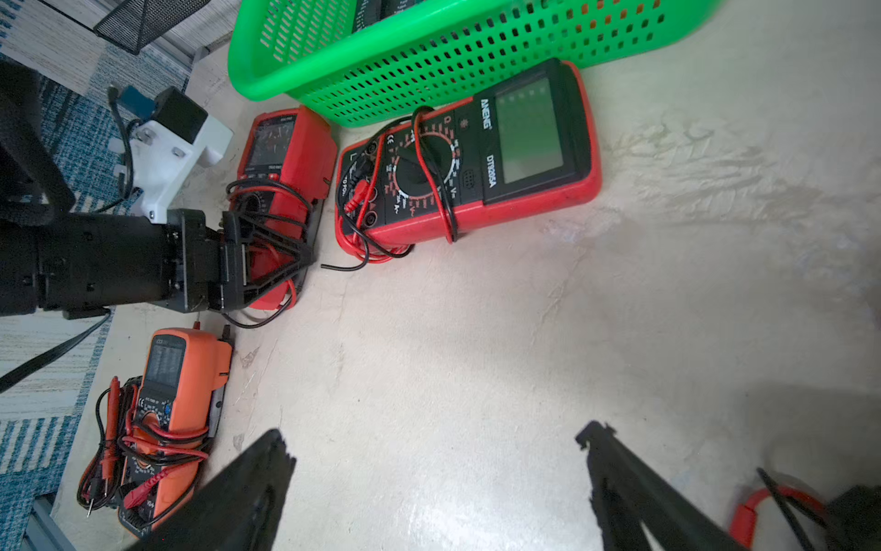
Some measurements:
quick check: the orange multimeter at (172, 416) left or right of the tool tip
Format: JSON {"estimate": "left"}
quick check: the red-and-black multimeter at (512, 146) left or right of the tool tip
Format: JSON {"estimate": "right"}
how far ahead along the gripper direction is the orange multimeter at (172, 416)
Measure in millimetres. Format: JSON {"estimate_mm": 130}
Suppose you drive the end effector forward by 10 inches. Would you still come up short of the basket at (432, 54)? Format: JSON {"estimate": false}
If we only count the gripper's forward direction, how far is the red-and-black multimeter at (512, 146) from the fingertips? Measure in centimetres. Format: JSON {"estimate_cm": 14.1}
